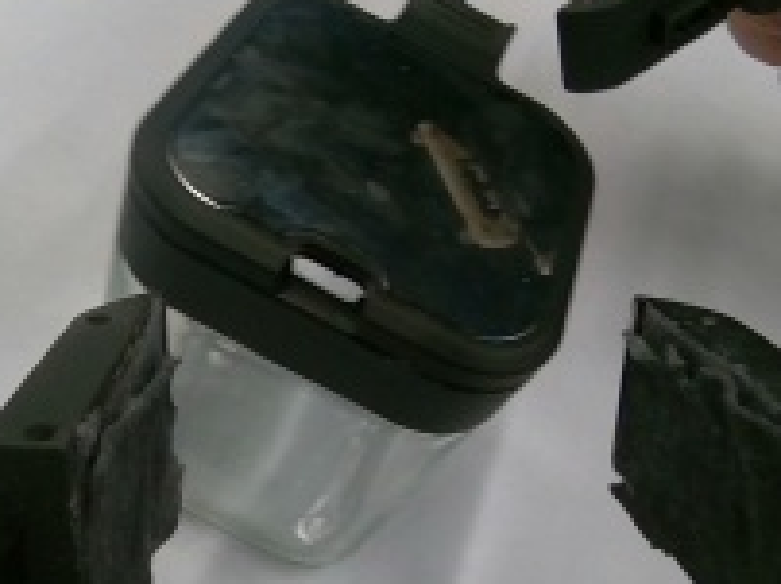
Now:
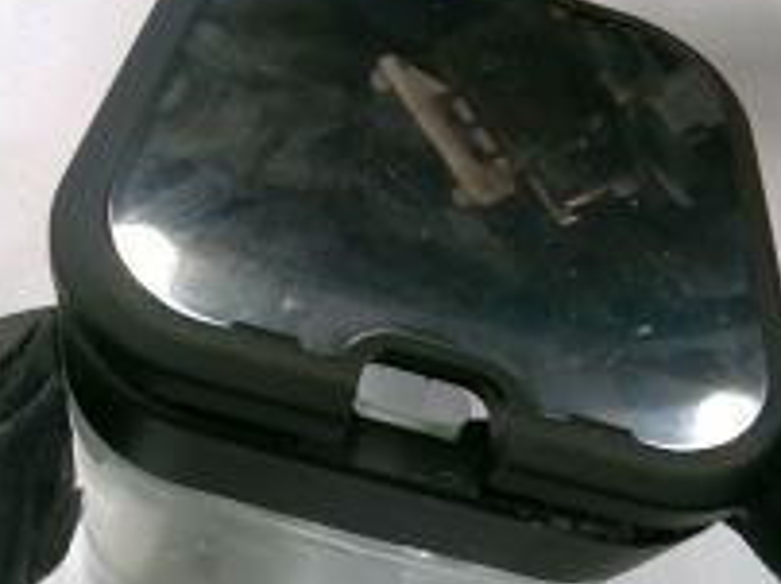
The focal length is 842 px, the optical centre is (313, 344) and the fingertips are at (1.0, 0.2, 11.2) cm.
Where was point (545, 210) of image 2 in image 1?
[431, 196]
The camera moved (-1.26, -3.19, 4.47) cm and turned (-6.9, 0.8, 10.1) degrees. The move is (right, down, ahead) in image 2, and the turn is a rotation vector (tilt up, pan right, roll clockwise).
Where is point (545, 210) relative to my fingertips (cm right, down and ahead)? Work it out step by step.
In image 1: (431, 196)
Lens distortion: small
Corrected for the turn = (431, 196) rotated by (6.9, -0.8, -10.1) degrees = (385, 71)
Disparity in x = 385 - 545 = -160 px
Pixels from centre = 385 - 313 = 72 px
Depth = (focal length · move right - pixels from centre · move ahead) / disparity = (842 · (-1.26) - 72 · 4.47) / (-160) = (-1060.92 - 321.84) / (-160) = -1382.76 / (-160) = 8.6 cm
Right of the camera = (x - centre x) · depth / focal length = (545 - 313) · 8.6 / 842 = 2.4 cm
Down from the camera = (y - centre y) · depth / focal length = (210 - 344) · 8.6 / 842 = -1.4 cm
Offset = (right, down, depth) - fingertips = (2.4, -1.4, 8.6) - (1.0, 0.2, 11.2) = (1.4, -1.6, -2.6) cm
Between the fingers? no
